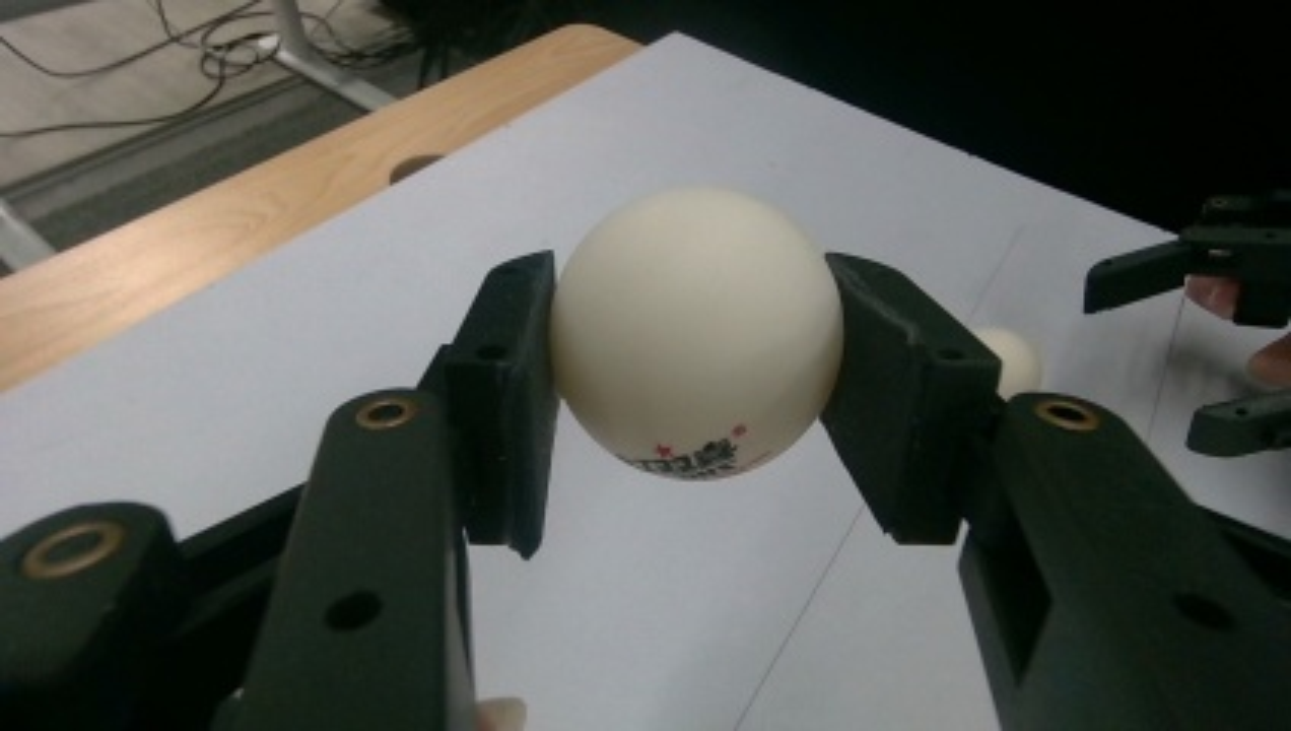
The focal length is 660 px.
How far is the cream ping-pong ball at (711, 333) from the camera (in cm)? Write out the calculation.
Physical size ≈ 4.3 cm
Edge pixels: (552, 333), (841, 333)
Size in the image = 841 − 552 = 289 px
Distance from the camera = focal length × physical size ÷ size in the image = 660 × 4.3 ÷ 289 = 9.8 cm
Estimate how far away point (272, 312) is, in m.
0.301
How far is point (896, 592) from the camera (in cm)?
24.5
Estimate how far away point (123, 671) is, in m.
0.053
